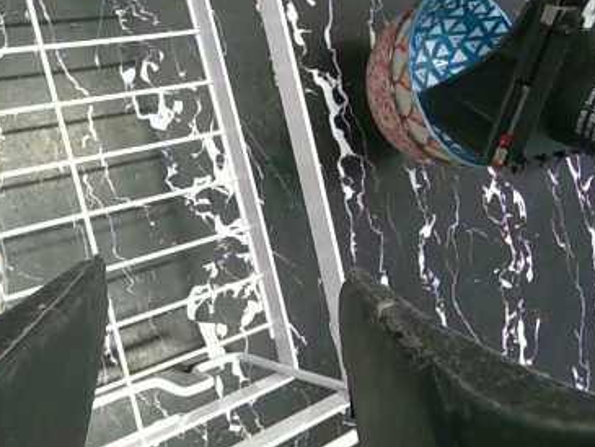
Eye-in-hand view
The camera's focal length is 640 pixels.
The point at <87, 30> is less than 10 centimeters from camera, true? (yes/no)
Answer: No.
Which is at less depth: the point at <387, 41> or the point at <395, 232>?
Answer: The point at <387, 41>.
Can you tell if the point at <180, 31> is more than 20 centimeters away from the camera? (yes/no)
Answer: Yes.
